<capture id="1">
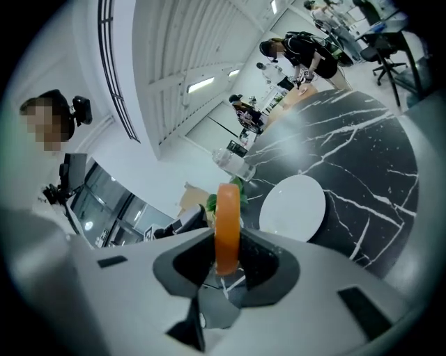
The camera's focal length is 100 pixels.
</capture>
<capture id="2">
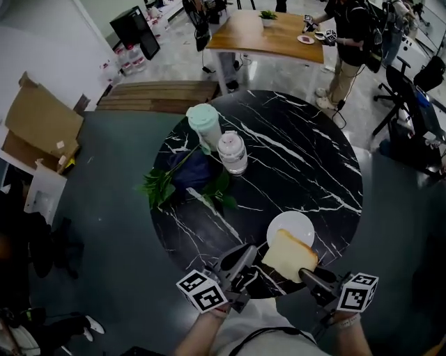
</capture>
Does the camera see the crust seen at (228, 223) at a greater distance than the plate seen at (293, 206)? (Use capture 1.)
no
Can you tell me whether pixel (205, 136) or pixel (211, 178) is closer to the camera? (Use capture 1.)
pixel (211, 178)
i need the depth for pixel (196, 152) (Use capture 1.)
3.41 meters
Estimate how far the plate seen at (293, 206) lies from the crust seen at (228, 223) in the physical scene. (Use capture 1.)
0.16 meters
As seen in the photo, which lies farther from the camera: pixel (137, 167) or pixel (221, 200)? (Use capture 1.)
pixel (137, 167)
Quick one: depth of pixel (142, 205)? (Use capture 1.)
2.57 meters
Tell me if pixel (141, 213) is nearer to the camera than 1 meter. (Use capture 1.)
no
